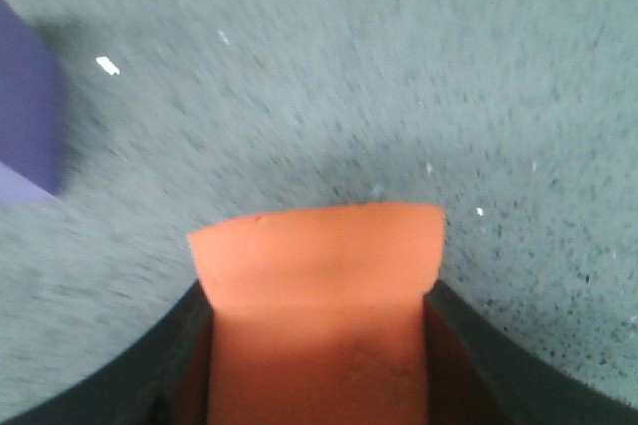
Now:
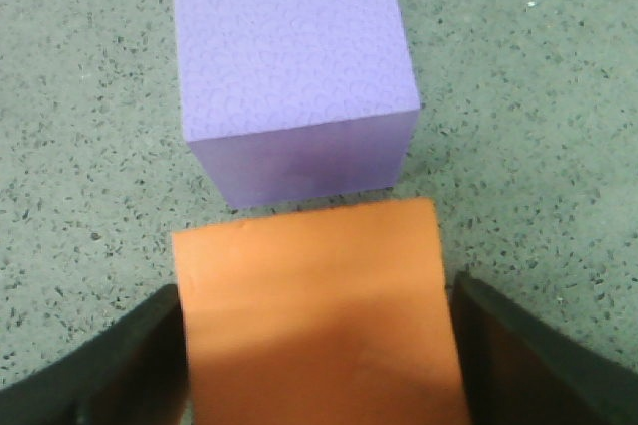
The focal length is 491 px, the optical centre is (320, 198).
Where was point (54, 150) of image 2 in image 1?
out of view
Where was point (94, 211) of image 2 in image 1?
out of view
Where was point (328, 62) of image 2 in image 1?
out of view
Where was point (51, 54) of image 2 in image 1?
out of view
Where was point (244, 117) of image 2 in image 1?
out of view
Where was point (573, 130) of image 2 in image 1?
[227, 160]
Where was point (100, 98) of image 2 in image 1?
out of view
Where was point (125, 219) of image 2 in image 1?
out of view
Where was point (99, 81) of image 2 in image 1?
out of view
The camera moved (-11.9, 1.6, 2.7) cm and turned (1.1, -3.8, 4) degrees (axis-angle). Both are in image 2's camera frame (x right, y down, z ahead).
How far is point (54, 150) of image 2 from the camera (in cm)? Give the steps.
In image 1: out of view, so can't triangulate
Depth: about 18.9 cm
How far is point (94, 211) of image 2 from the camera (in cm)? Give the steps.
In image 1: out of view, so can't triangulate
Depth: about 18.1 cm
